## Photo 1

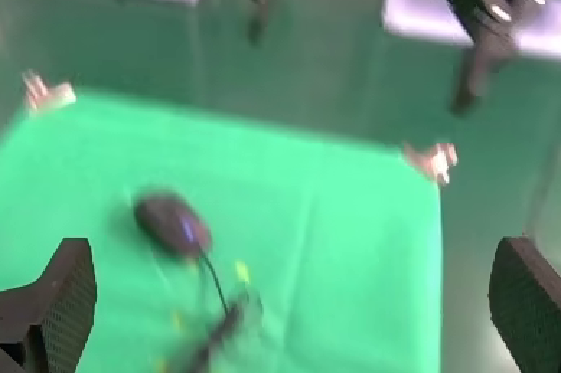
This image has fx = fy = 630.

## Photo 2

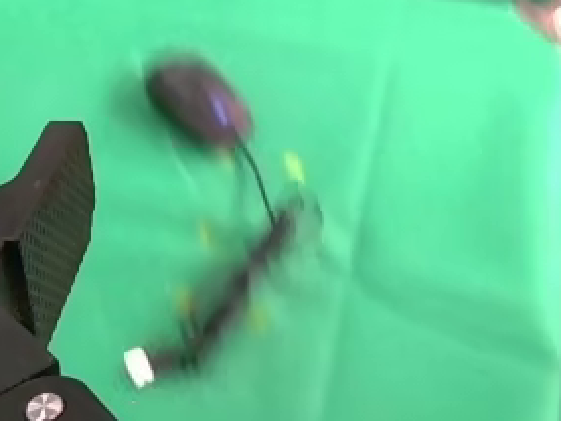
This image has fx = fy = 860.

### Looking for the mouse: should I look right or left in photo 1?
left

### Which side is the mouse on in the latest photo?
left

